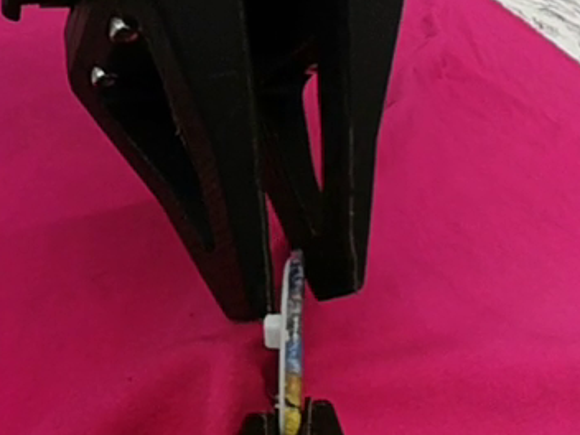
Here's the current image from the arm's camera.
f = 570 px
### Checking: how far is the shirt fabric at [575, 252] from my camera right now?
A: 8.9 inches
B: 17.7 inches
A

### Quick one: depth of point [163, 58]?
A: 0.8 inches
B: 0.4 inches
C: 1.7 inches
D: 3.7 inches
D

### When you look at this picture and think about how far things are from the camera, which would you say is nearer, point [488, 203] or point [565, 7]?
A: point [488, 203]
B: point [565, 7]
A

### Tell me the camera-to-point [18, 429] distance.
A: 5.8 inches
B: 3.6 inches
A

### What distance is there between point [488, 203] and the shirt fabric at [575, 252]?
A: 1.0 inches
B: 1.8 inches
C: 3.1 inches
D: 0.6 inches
B

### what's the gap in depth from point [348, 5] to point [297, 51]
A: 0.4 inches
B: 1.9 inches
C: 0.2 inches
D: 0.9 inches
D

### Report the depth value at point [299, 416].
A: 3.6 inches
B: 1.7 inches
A

